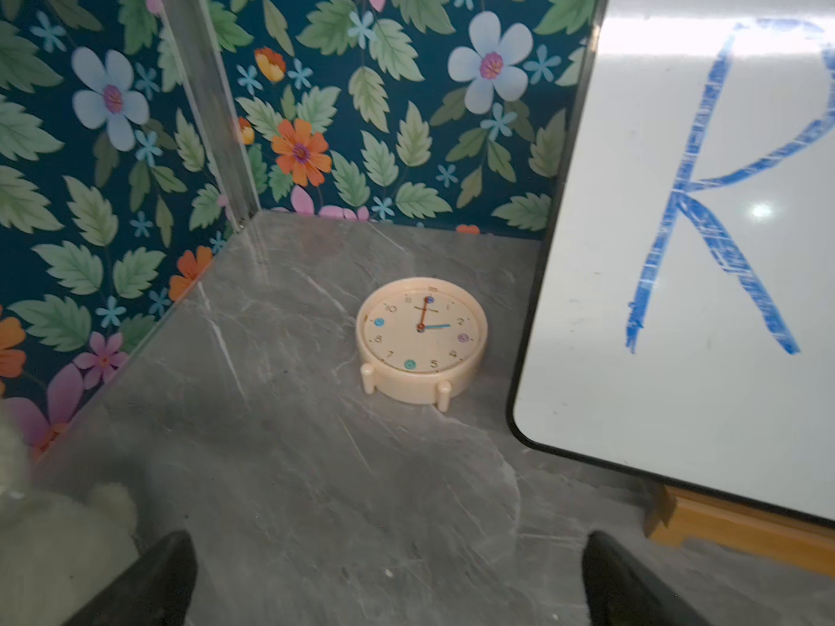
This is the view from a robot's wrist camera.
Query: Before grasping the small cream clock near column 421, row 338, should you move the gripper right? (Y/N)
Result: Y.
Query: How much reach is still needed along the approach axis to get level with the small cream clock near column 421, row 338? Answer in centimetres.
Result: 26 centimetres or so.
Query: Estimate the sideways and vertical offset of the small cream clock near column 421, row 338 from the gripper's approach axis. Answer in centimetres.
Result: You'd move 2 centimetres right and 9 centimetres down.
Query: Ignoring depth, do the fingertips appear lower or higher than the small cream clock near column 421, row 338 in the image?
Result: In the image, the fingertips appear lower than the small cream clock near column 421, row 338.
